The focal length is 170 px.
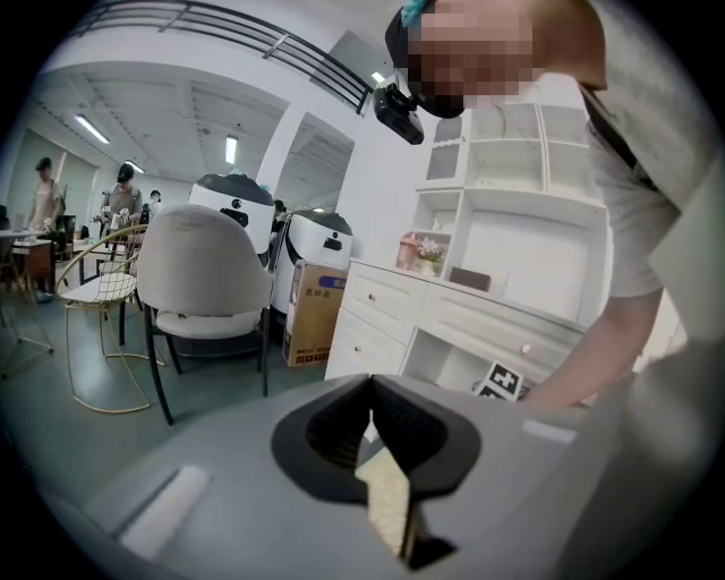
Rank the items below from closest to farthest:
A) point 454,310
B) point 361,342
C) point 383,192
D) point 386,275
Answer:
point 454,310
point 386,275
point 361,342
point 383,192

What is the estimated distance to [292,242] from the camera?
47.62 inches

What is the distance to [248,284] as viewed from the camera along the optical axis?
1.420ft

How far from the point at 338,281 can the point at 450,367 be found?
89.5cm

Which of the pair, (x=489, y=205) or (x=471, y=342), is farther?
(x=489, y=205)

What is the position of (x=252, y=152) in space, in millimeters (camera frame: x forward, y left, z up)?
(2444, 2220, 2692)

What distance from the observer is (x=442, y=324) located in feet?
1.501

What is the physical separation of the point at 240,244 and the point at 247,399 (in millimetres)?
764

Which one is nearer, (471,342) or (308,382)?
(471,342)

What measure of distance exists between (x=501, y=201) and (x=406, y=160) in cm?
99.2

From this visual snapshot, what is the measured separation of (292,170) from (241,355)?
12.285ft

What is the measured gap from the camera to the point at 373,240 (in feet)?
5.045

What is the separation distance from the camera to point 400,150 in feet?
4.444

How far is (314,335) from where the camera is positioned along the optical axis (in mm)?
1051

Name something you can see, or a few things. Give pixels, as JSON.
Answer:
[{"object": "seat", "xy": [385, 497]}]

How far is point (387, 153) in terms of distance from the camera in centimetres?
146.1

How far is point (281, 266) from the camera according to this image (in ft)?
4.062

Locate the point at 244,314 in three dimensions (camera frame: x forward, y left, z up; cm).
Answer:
(61.5, 49.9, -10.1)
